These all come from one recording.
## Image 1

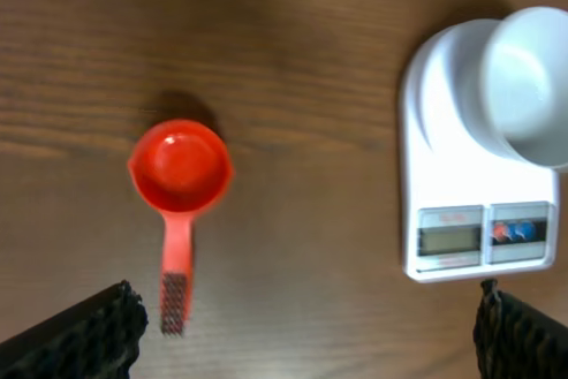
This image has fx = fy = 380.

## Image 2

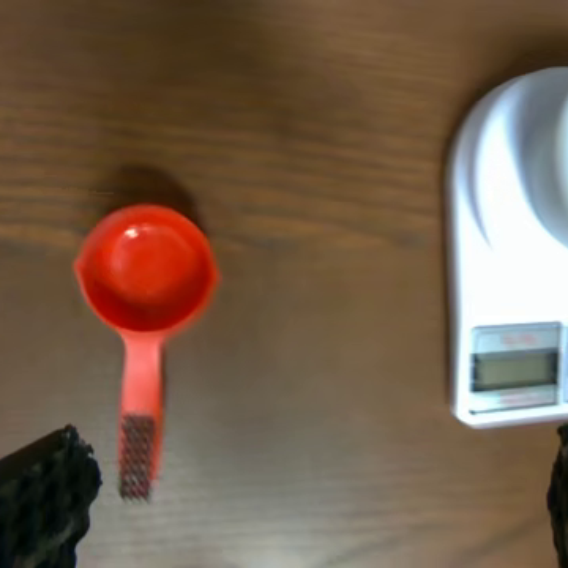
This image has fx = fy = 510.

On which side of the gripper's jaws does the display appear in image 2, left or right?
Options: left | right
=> right
